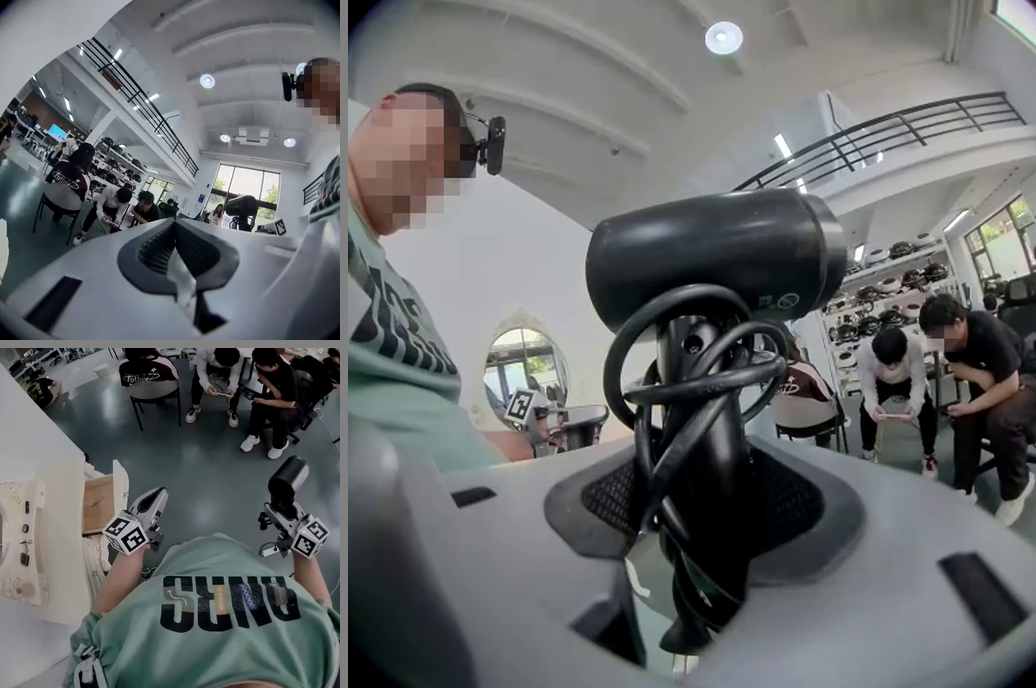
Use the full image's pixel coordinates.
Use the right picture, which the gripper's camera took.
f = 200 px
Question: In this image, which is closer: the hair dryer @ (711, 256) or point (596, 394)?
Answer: The hair dryer @ (711, 256)

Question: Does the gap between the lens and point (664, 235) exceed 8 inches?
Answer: No

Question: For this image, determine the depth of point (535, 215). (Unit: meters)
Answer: 1.083 meters

